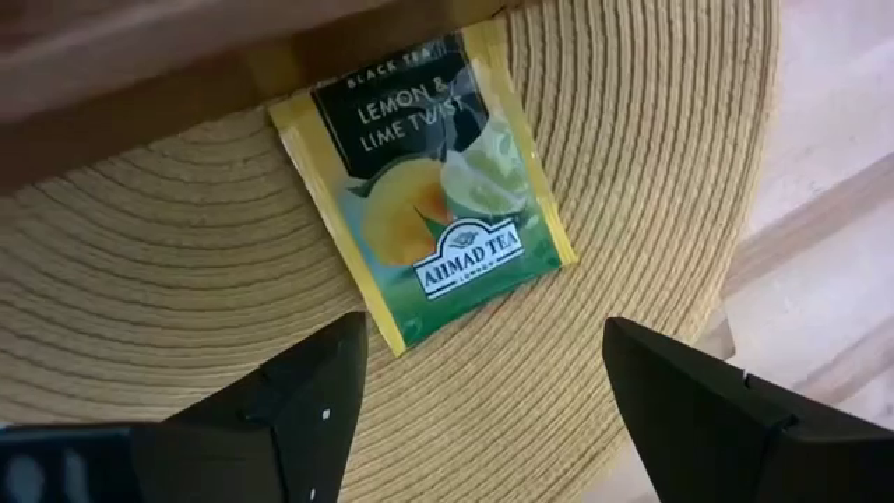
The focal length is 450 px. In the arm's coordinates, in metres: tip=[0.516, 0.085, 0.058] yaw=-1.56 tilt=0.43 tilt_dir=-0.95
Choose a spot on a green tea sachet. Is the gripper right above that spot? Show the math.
Green tea sachet: pixel (425, 189)
Spot straight below the gripper: (450, 309)
Gap right in the image ~ -0.009 m
Gap up in the image ~ 0.036 m
Image right, in the arm's axes = (cos(yaw), sin(yaw)) = (cos(-1.56), sin(-1.56)) = (0.011, -1.000)
Image up, in the arm's axes = (-sin(yaw), cos(yaw)) = (1.000, 0.011)
Move = gap right * image right + gap up * image up = -0.009 * (0.011, -1.000) + 0.036 * (1.000, 0.011) = (0.036, 0.009) m
New position = tip + move = (0.516, 0.085) + (0.036, 0.009) = (0.552, 0.094) m
Length of the move = sqrt(0.036**2 + 0.009**2) = 0.037 m
Lined up (within 0.02 m)? 0.037 >= 0.02, so no
